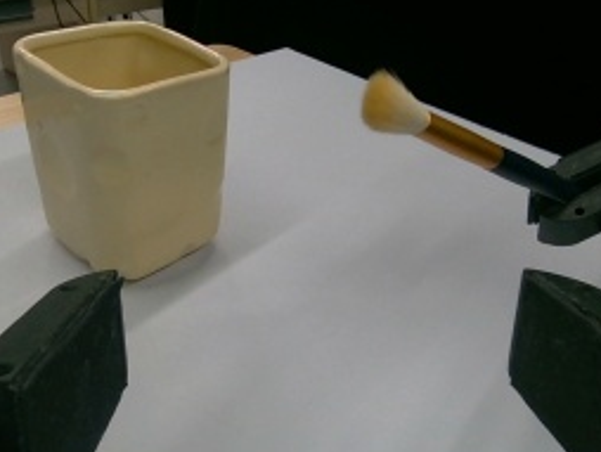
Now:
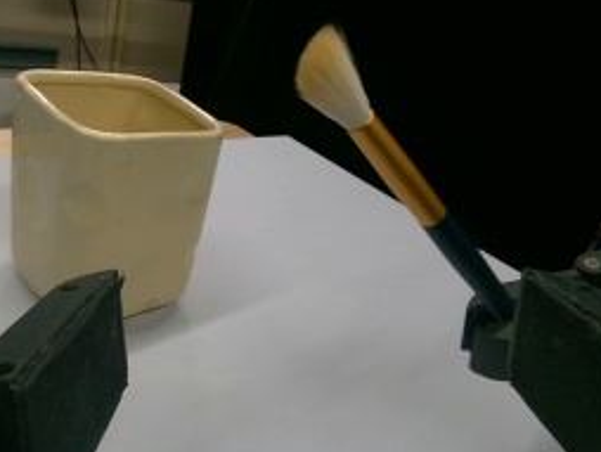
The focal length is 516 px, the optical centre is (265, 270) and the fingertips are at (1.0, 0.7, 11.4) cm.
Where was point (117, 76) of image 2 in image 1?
[110, 25]
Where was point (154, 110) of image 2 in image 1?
[154, 52]
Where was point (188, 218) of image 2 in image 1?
[209, 159]
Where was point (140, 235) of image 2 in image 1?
[167, 185]
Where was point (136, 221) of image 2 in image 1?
[160, 172]
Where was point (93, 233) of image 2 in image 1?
[122, 191]
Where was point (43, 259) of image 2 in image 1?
[80, 224]
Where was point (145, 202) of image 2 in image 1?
[166, 152]
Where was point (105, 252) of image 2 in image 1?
[136, 208]
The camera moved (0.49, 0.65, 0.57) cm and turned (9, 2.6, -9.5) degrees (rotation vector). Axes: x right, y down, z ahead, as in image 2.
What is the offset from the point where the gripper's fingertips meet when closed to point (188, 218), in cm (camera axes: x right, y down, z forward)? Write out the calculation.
Match in image 1: (209, 159)
Lens distortion: small
Without the rotation = (209, 159) rotated by (-9, -2.6, 9.5) degrees = (199, 232)
Parallax in y = 232 - 218 = 14 px
Pixels from centre = 232 - 270 = -38 px
Depth = (focal length × move down - pixels from centre × move ahead) / parallax = (516 × 0.65 - (-38) × 0.57) / 14 = (335.4 - (-21.66)) / 14 = 357.06 / 14 = 25.5 cm
Right of the camera = (x - centre x) × depth / focal length = (188 - 265) × 25.5 / 516 = -3.8 cm
Down from the camera = (y - centre y) × depth / focal length = (218 - 270) × 25.5 / 516 = -2.6 cm
From the fingertips = (right, down, depth) - fingertips = (-3.8, -2.6, 25.5) - (1.0, 0.7, 11.4) = (-4.8, -3.3, 14.1) cm
Between the fingers? no
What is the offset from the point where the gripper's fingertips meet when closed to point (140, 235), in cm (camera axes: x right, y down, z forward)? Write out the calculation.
Match in image 1: (167, 185)
Lens distortion: small
Without the rotation = (167, 185) rotated by (-9, -2.6, 9.5) degrees = (153, 249)
Parallax in y = 249 - 235 = 14 px
Pixels from centre = 249 - 270 = -21 px
Depth = (focal length × move down - pixels from centre × move ahead) / parallax = (516 × 0.65 - (-21) × 0.57) / 14 = (335.4 - (-11.97)) / 14 = 347.37 / 14 = 24.8 cm
Right of the camera = (x - centre x) × depth / focal length = (140 - 265) × 24.8 / 516 = -6.0 cm
Down from the camera = (y - centre y) × depth / focal length = (235 - 270) × 24.8 / 516 = -1.7 cm
From the fingertips = (right, down, depth) - fingertips = (-6.0, -1.7, 24.8) - (1.0, 0.7, 11.4) = (-7.0, -2.4, 13.4) cm
Between the fingers? no
